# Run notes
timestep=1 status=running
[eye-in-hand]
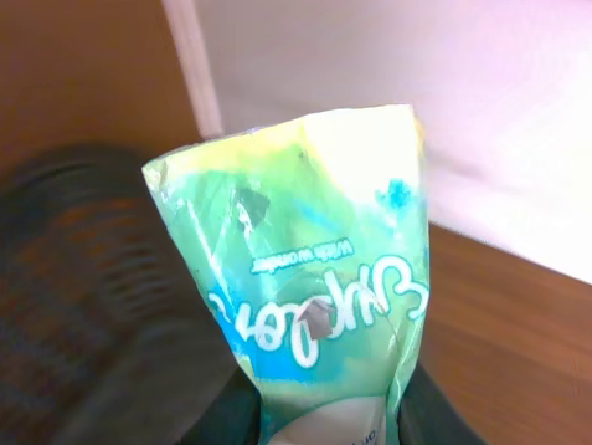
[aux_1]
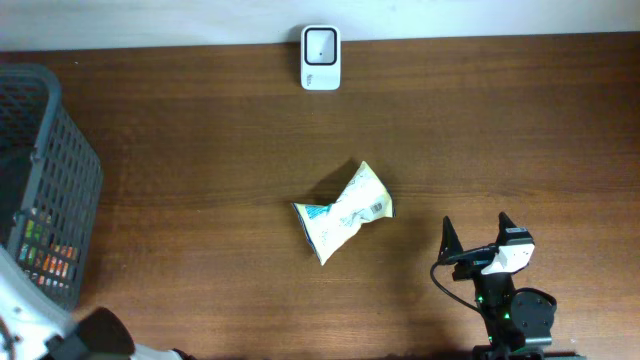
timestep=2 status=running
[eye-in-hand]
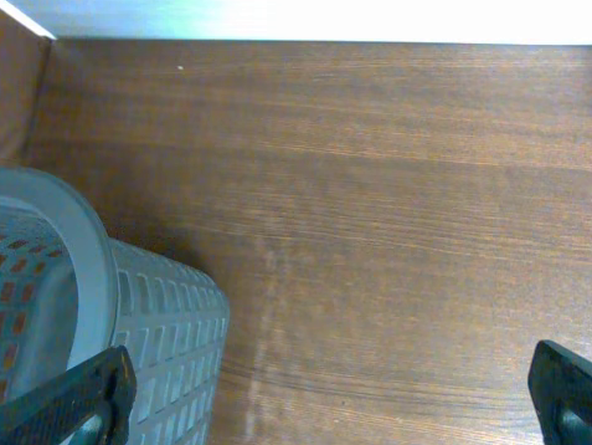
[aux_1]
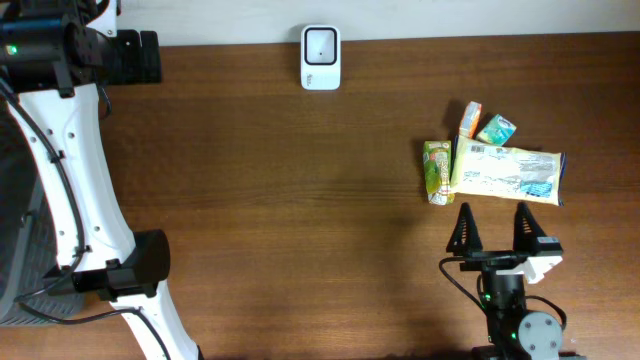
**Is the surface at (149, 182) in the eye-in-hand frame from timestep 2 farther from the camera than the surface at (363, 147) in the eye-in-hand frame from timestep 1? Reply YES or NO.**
YES

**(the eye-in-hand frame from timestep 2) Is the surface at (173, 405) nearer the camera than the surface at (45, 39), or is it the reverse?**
the surface at (173, 405)

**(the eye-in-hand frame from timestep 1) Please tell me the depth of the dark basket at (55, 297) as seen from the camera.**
approximately 35.7 centimeters

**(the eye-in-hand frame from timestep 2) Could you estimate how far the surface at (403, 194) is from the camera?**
approximately 45.6 centimeters

